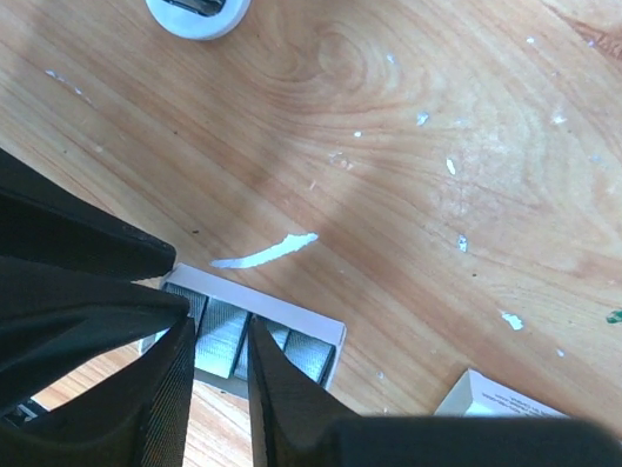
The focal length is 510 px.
Q: What left-right shift would put the TCP in line with the small white box at <477, 397>? I need it in centimeters. Digits only. Positive means right.
A: +7.0
